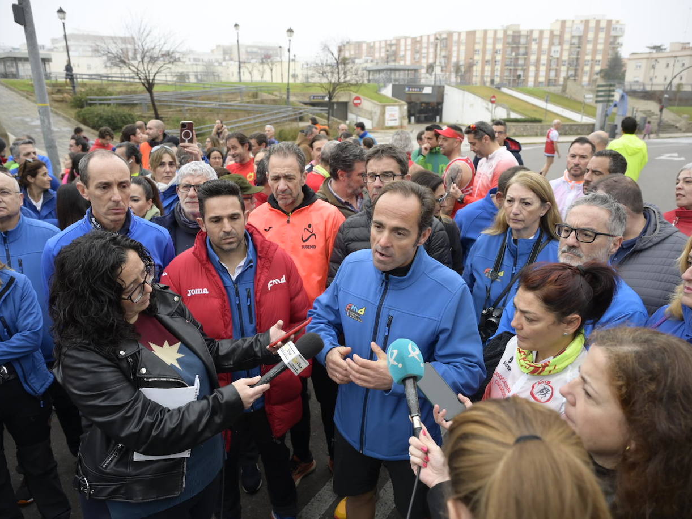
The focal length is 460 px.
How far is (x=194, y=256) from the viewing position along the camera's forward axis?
297cm

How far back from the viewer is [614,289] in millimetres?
2377

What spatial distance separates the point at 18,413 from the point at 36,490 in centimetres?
56

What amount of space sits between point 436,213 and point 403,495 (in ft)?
7.49

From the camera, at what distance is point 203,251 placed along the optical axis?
9.67 ft

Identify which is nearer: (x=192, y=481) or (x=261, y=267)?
(x=192, y=481)

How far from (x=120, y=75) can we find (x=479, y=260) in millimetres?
38271

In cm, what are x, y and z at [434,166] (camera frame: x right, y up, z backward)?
(150, 157, -781)

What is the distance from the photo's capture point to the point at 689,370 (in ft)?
4.69

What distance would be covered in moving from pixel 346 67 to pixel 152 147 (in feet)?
117

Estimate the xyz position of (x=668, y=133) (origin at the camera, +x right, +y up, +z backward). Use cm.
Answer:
(3306, 1288, -4745)

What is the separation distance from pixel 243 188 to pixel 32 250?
1756mm

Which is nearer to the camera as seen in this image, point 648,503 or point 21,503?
point 648,503

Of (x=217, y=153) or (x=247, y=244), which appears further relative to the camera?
(x=217, y=153)

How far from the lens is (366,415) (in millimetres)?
2554

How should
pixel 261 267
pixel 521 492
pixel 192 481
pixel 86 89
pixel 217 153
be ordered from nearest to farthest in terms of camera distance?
pixel 521 492 < pixel 192 481 < pixel 261 267 < pixel 217 153 < pixel 86 89

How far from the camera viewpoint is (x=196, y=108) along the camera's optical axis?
2851cm

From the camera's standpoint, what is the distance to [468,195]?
6.21 meters

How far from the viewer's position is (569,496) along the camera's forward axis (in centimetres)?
100

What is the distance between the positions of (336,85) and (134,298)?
36840mm

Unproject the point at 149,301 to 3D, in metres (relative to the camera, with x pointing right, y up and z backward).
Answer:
(-0.95, -0.20, -2.25)

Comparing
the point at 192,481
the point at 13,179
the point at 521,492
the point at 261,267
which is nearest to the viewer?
the point at 521,492

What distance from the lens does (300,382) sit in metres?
3.13
